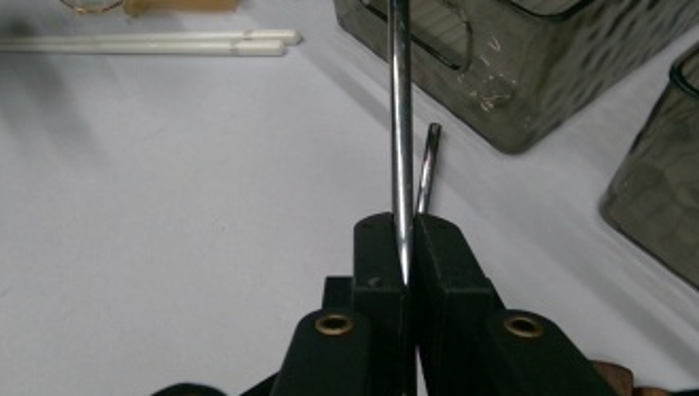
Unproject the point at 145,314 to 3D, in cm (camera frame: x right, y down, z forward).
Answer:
(-8.9, 5.1, 19.9)

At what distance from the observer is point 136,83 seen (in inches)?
11.39

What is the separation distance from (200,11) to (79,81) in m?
0.092

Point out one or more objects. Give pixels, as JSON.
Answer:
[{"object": "thin metal chopstick", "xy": [399, 121]}]

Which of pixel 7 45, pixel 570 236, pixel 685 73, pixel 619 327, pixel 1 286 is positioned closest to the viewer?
pixel 685 73

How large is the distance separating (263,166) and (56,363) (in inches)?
4.95

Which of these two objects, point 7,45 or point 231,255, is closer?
point 231,255

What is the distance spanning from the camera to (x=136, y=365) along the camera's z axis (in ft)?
0.612

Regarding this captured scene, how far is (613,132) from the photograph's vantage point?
8.73 inches

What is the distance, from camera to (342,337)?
0.212 ft

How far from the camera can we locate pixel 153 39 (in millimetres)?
304

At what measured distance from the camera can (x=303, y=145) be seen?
0.791ft

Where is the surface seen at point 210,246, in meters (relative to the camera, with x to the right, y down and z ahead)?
(-0.064, 0.023, 0.214)

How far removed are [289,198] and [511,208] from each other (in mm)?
103

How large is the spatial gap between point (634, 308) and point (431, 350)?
0.450 feet

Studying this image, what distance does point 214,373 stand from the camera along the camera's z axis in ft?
0.590

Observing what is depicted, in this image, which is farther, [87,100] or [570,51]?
[87,100]

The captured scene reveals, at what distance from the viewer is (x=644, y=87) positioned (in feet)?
0.771
